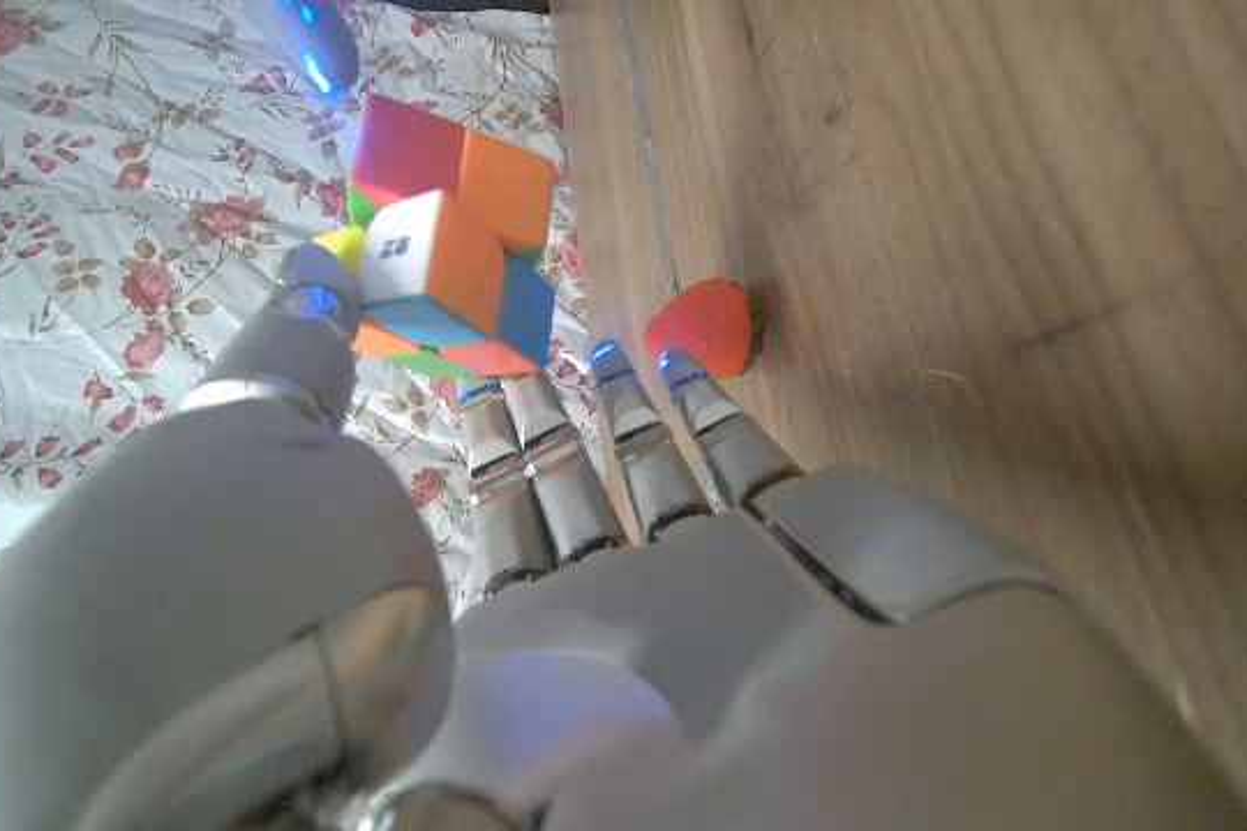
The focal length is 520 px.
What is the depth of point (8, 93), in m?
0.56
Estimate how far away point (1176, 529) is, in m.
0.09
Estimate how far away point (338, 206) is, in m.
0.59
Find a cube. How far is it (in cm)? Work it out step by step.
Location: (435, 255)
Edges: (361, 270), (504, 270)
Size in pixels = 504 − 361 = 143 px
Real size ≈ 3.2 cm
Depth = focal length × real size ÷ size in pixels = 520 × 3.2 ÷ 143 = 11.6 cm
